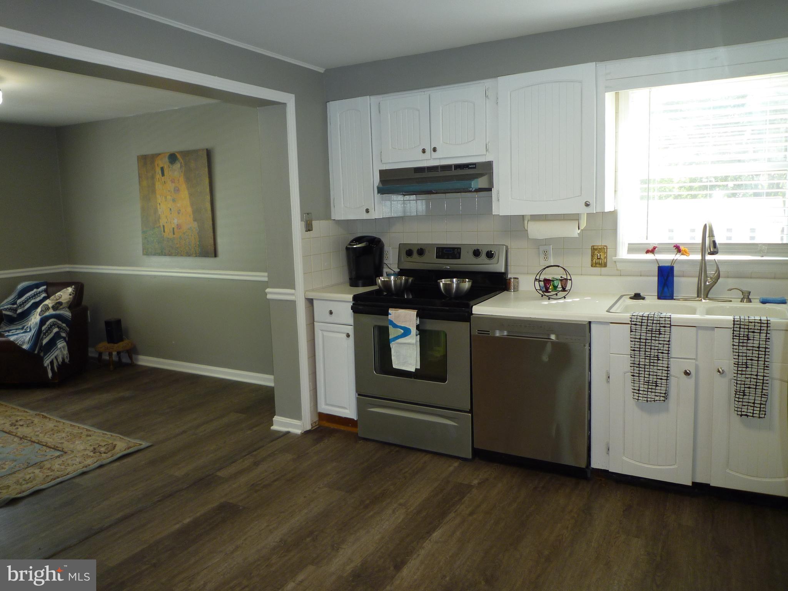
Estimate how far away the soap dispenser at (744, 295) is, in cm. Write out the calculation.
Edges: (727, 289), (750, 296)
Actual size ≈ 12.6 cm
Apparent size = √((750 − 727)² + (296 − 289)²) = 24 px
Focal length ≈ 570 px
Distance from the camera = focal length × actual size / apparent size = 570 × 12.6 / 24 = 299.2 cm
